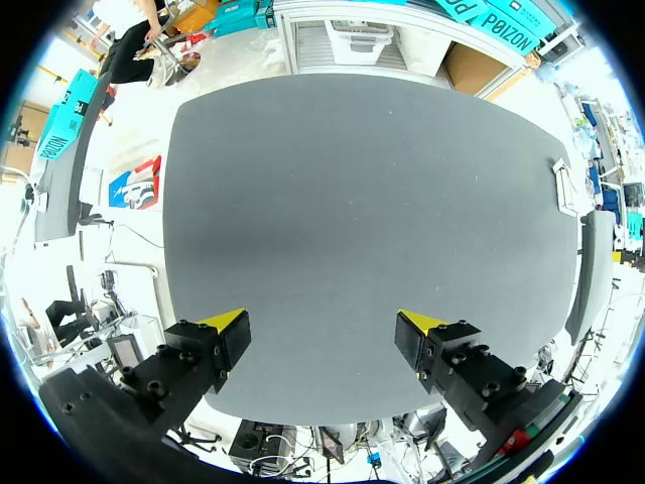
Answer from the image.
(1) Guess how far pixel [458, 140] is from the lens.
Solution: approximately 12.3 inches
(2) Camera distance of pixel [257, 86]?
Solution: approximately 12.3 inches
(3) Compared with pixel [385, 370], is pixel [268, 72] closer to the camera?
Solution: no
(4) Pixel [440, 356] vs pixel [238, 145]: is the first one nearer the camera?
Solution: yes
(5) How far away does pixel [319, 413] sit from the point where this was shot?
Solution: approximately 13.1 inches
